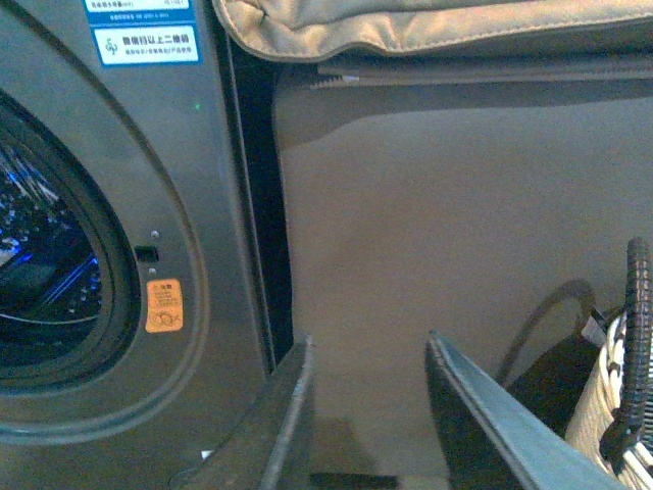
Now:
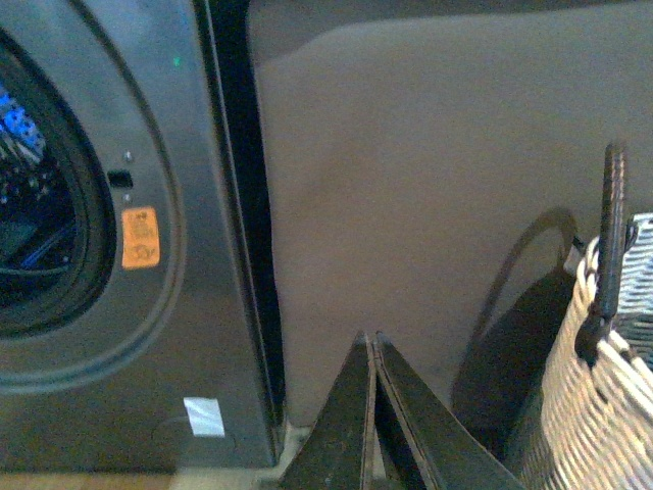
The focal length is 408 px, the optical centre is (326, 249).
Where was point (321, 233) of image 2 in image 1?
[342, 299]
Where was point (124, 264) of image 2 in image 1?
[148, 329]
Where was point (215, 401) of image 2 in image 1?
hidden
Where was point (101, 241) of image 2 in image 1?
[126, 306]
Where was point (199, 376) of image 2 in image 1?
[218, 429]
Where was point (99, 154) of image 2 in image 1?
[126, 229]
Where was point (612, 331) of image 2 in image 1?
[639, 443]
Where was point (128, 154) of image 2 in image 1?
[155, 232]
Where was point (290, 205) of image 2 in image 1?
[311, 274]
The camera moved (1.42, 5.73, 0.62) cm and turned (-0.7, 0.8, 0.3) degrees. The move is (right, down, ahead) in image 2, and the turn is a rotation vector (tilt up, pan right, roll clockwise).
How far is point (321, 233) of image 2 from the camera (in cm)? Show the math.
Same point in image 1: (342, 299)
Lens distortion: small
With the camera's turn undone = (342, 299) rotated by (0.7, -0.8, -0.3) degrees = (337, 294)
Shift in y = 294 - 233 = 61 px
Pixels from centre = 294 - 249 = 45 px
Depth = (focal length · move down - pixels from centre · move ahead) / shift = (408 · 5.73 - 45 · 0.62) / 61 = (2337.84 - 27.9) / 61 = 2309.94 / 61 = 37.9 cm
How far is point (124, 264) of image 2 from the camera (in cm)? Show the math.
Same point in image 1: (148, 329)
Lens distortion: small
With the camera's turn undone = (148, 329) rotated by (0.7, -0.8, -0.3) degrees = (142, 325)
Shift in y = 325 - 264 = 61 px
Pixels from centre = 325 - 249 = 76 px
Depth = (focal length · move down - pixels from centre · move ahead) / shift = (408 · 5.73 - 76 · 0.62) / 61 = (2337.84 - 47.12) / 61 = 2290.72 / 61 = 37.6 cm
